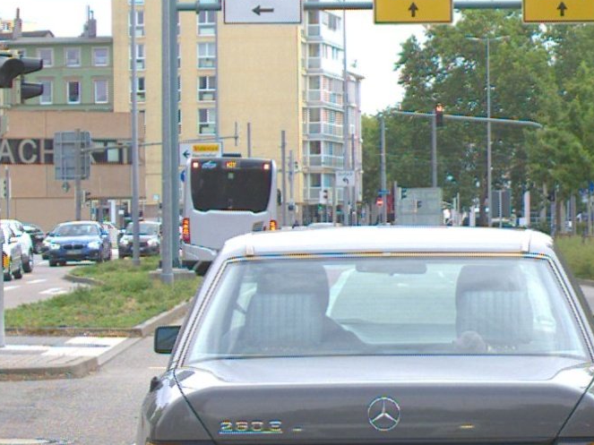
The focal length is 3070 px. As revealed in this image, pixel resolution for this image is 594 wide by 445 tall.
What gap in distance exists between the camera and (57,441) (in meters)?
19.5

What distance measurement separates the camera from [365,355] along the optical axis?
433 inches

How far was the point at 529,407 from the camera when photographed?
29.0 feet

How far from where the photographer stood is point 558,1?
2633 inches

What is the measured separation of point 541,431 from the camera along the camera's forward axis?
29.2 feet

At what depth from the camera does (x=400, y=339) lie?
9046 mm

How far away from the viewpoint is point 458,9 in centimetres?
6675

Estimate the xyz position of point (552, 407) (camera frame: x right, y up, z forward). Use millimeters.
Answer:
(736, -531, 8840)

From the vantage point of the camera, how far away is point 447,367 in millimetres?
10755

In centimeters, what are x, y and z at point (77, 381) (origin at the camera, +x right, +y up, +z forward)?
(-184, -133, 2577)

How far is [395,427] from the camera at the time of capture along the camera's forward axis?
29.2ft
